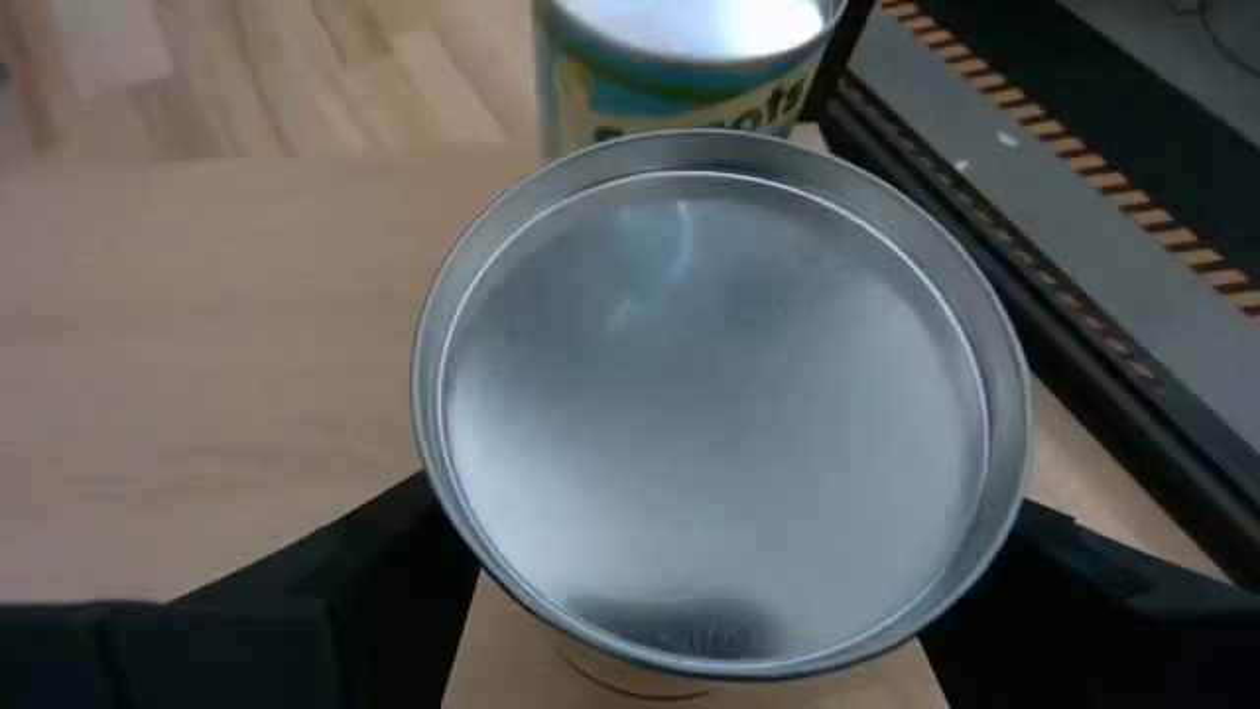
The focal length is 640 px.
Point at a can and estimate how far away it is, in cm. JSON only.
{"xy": [654, 65], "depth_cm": 12.2}
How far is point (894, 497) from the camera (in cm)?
8.1
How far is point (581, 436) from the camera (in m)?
0.09
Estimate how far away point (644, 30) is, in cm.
12.5
